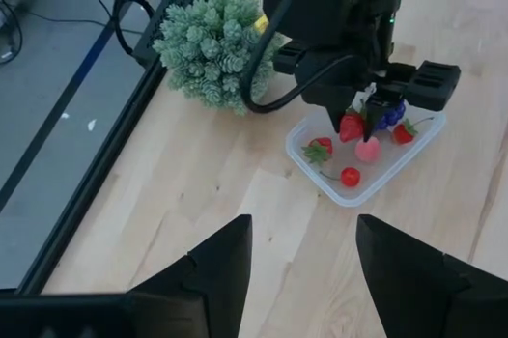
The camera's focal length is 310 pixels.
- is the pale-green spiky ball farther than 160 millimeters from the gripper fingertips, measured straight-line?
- yes
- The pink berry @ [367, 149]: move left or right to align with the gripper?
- left
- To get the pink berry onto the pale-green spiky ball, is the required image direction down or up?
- up
